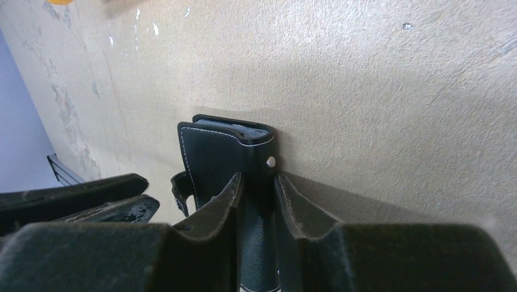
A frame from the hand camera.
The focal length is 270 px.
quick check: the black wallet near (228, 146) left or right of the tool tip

left

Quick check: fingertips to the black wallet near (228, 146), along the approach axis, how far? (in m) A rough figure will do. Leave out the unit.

0.01

